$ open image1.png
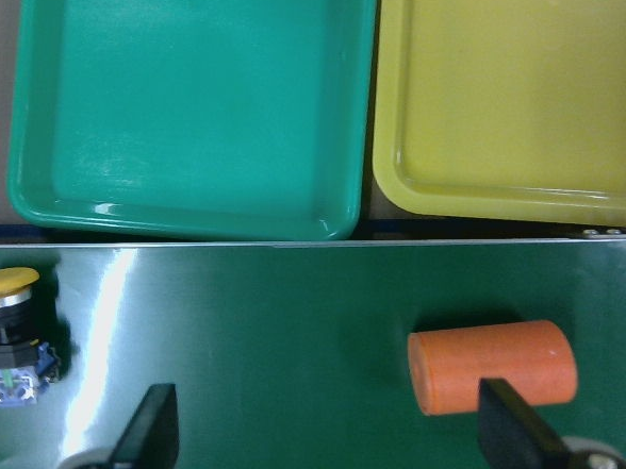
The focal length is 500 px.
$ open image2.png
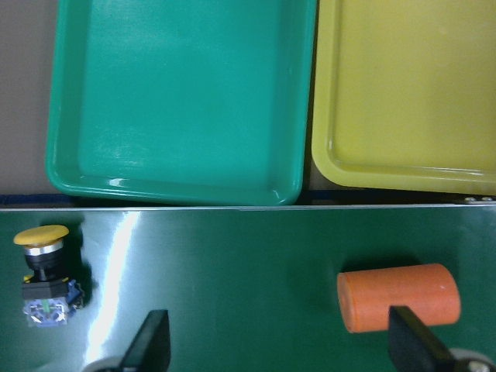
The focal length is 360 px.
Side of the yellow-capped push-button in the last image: left.
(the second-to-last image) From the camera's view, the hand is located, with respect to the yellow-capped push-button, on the right.
